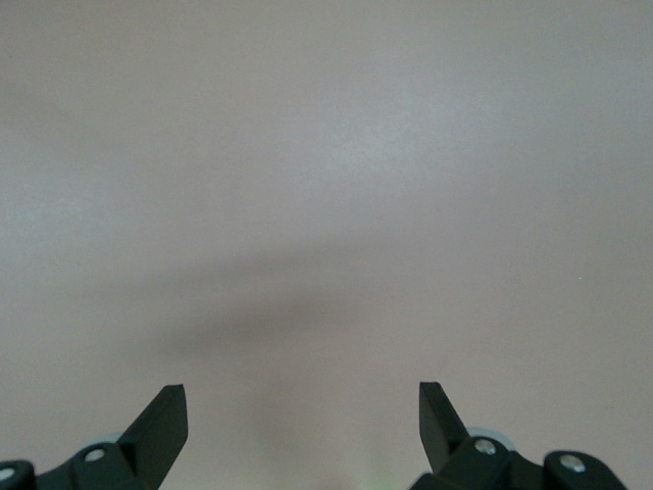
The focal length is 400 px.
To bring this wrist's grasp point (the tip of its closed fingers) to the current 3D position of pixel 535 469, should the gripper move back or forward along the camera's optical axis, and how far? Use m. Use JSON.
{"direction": "back", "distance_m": 0.060}

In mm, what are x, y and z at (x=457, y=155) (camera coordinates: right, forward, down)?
(204, 625, -144)

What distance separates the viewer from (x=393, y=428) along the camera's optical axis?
0.69 m

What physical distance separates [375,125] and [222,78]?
24.8cm

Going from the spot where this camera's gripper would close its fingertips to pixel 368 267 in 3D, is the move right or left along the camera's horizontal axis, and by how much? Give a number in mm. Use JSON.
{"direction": "right", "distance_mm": 76}

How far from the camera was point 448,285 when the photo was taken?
654mm

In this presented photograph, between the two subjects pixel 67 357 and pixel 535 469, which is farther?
pixel 67 357

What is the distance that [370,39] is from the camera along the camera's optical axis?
0.60m

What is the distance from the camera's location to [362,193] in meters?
0.63

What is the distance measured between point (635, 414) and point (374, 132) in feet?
2.18

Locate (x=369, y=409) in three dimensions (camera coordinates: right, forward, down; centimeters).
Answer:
(7.1, 68.2, 28.3)

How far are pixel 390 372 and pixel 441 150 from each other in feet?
1.24

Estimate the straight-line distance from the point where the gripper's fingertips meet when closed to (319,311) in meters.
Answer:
0.50

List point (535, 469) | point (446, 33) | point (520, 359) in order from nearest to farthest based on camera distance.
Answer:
point (535, 469)
point (446, 33)
point (520, 359)

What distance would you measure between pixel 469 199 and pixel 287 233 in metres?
0.30

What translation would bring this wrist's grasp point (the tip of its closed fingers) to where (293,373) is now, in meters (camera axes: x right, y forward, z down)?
(-0.050, 0.508, 0.156)

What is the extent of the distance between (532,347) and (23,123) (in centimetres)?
90.7

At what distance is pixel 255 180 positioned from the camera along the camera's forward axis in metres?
0.63

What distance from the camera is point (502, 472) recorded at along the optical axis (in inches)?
3.86

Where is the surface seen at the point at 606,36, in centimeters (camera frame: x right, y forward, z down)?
(42.0, 59.2, -31.8)

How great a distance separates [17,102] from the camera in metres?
0.61

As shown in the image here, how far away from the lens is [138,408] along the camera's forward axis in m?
0.68

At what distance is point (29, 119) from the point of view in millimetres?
617

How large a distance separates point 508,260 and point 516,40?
13.48 inches

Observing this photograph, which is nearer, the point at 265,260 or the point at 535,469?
the point at 535,469

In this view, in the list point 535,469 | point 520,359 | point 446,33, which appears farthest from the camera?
point 520,359

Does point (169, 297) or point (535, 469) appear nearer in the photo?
point (535, 469)
